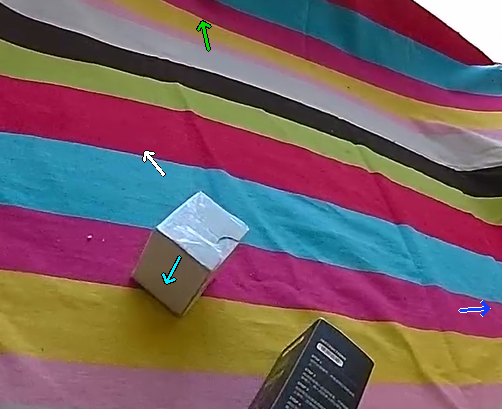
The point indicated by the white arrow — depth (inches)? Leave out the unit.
12.0

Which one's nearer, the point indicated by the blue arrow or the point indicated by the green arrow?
point indicated by the blue arrow

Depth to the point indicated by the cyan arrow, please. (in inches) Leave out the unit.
8.6

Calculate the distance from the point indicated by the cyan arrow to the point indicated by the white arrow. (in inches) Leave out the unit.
4.6

